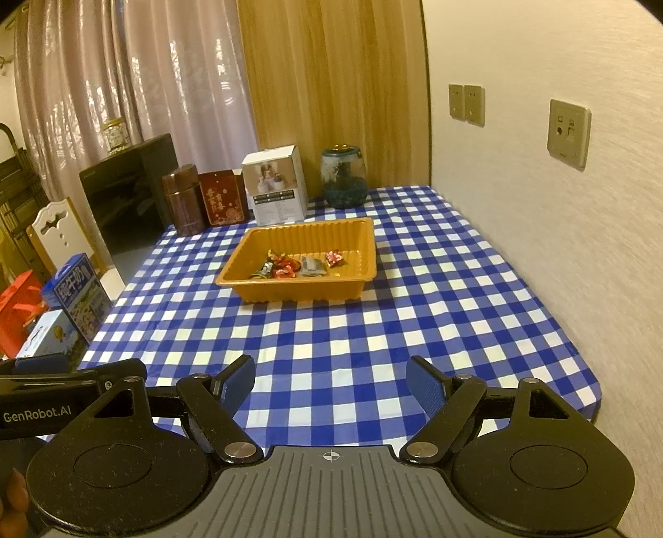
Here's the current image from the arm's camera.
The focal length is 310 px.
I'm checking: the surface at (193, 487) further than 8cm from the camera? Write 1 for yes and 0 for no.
0

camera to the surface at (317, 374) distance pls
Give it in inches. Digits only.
16.1

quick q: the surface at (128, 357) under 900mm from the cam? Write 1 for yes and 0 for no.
1

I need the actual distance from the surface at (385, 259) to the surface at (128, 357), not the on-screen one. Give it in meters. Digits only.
0.532

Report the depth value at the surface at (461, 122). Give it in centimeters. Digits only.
62.6

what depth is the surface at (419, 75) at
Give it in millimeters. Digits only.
719

